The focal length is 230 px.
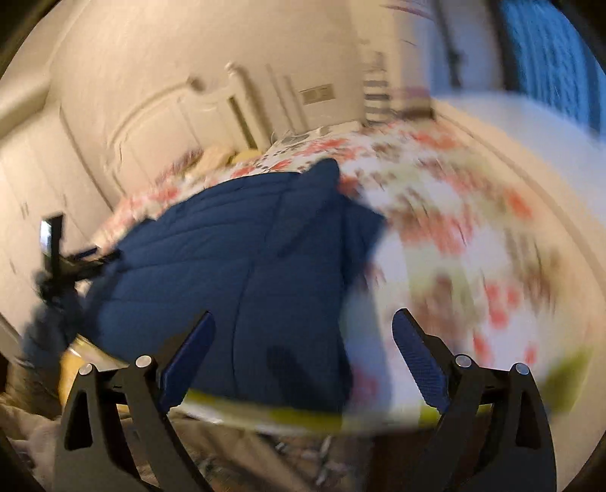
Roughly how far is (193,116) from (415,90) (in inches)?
49.75

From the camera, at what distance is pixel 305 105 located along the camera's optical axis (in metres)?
1.097

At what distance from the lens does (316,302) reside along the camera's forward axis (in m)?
0.180

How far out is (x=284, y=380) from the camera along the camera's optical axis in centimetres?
14.1

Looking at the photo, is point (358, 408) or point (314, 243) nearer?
point (358, 408)

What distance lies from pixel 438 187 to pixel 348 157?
0.191m

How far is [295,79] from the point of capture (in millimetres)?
997

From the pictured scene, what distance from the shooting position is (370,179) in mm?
323

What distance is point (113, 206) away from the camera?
1.784 meters

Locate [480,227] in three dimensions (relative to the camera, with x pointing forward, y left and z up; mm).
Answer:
(195, -186, 24)

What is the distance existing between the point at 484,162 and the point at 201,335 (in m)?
0.410

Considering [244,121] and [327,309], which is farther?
[244,121]

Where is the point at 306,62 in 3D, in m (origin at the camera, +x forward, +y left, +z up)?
(0.920, -0.009, 0.971)

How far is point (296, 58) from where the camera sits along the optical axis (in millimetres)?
912

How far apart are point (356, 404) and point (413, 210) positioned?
210mm

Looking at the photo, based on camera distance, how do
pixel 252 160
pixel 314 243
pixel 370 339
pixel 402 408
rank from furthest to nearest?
pixel 252 160
pixel 314 243
pixel 370 339
pixel 402 408

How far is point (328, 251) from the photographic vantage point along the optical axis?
216 millimetres

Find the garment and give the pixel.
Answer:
(242, 265)
